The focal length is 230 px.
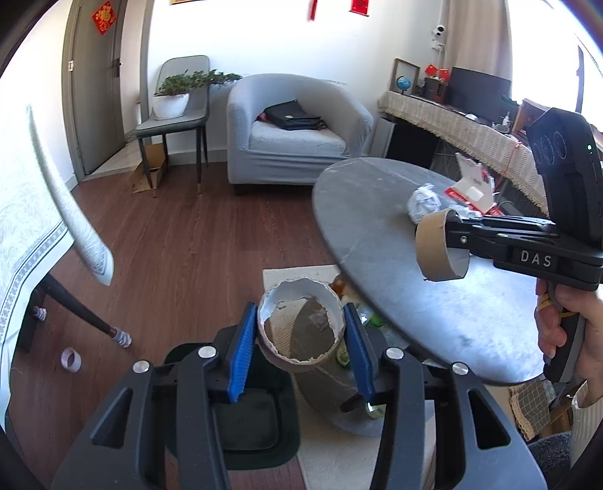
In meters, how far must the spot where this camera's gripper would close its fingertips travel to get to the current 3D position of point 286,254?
0.814

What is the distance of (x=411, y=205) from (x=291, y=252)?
2.343 feet

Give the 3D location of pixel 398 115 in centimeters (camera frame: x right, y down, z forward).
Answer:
(69.7, -94.3, 132.2)

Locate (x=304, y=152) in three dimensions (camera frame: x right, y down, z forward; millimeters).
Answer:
(24, -463, 1033)

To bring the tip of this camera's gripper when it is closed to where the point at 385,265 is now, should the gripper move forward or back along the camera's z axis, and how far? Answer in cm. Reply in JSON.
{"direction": "forward", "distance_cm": 7.6}

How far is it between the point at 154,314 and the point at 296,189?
3.388 feet

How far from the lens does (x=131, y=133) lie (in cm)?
204.2

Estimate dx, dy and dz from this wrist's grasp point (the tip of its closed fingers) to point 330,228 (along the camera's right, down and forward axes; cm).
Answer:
(3.2, -5.6, 10.6)

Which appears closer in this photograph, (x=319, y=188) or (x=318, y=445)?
(x=319, y=188)

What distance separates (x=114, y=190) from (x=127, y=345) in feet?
4.001

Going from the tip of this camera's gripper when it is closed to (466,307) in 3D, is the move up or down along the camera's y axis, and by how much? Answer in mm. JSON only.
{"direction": "down", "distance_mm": 21}

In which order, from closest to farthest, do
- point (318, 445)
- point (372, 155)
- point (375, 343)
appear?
point (375, 343) → point (318, 445) → point (372, 155)

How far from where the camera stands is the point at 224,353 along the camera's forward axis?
7.8 centimetres

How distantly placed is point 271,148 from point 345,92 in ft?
1.982

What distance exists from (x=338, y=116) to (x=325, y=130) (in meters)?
0.120

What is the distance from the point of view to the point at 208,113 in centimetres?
111.7

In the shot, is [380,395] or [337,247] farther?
[337,247]

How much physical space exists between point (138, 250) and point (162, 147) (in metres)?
0.866

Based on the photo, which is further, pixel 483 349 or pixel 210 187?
pixel 210 187

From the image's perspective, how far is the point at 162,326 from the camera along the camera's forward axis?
0.625 metres

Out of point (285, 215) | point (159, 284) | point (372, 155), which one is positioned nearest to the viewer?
point (159, 284)

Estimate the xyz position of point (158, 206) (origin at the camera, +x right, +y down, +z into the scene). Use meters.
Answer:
(-0.781, -0.238, 1.096)

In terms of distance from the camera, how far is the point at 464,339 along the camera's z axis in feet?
0.491

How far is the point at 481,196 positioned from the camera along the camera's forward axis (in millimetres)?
258

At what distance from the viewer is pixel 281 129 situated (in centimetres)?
108.2

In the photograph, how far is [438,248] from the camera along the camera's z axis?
0.363 feet

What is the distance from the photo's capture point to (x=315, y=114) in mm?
1231
